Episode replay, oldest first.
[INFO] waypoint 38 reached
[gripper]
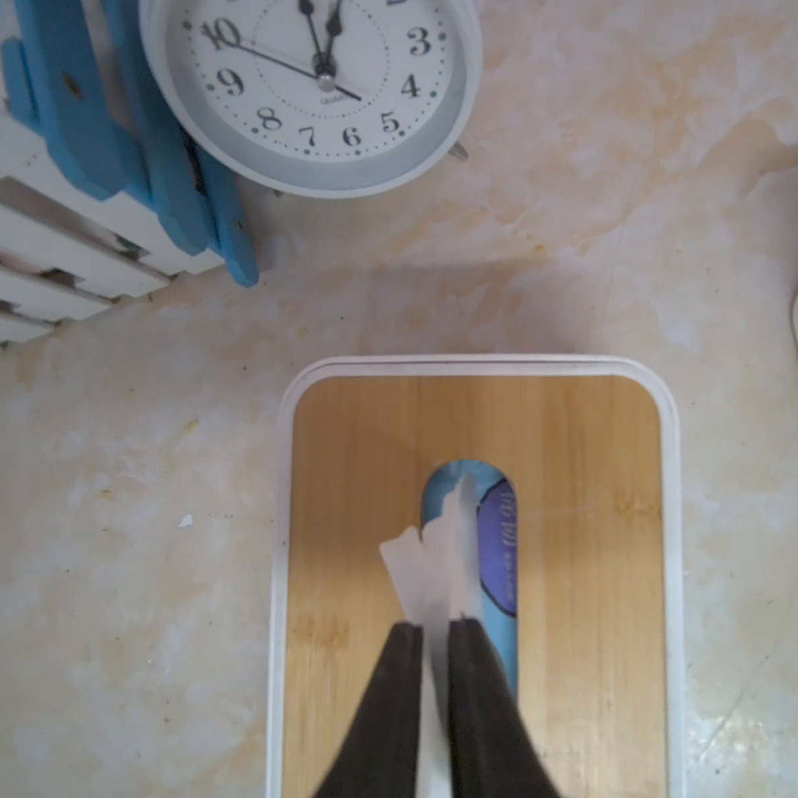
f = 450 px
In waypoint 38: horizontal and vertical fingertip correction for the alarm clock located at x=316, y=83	3.9 cm to the left, 10.8 cm up.
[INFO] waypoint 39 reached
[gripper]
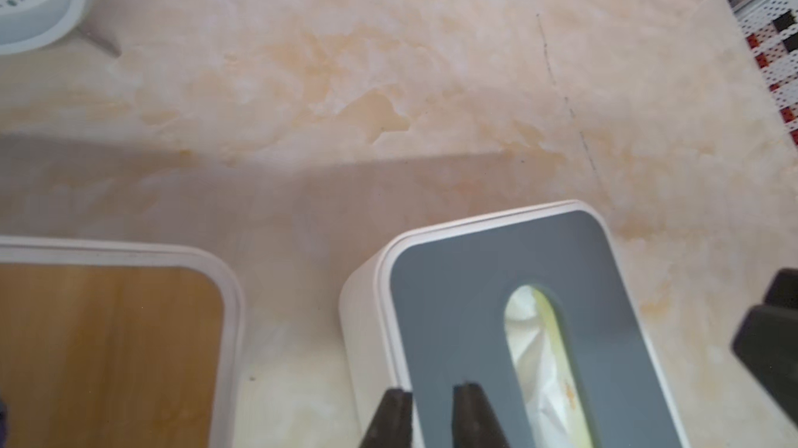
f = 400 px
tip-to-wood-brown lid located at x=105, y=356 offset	8.3 cm to the left, 0.6 cm up, 1.0 cm forward.
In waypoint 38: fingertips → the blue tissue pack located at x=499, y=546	4.3 cm.
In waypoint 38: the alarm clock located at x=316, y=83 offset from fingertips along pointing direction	11.9 cm.
